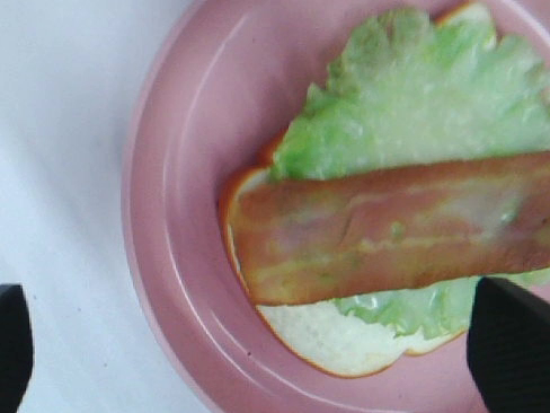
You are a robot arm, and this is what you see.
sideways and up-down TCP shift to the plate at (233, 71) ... left: 0.5 cm / up: 3.2 cm
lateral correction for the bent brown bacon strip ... right
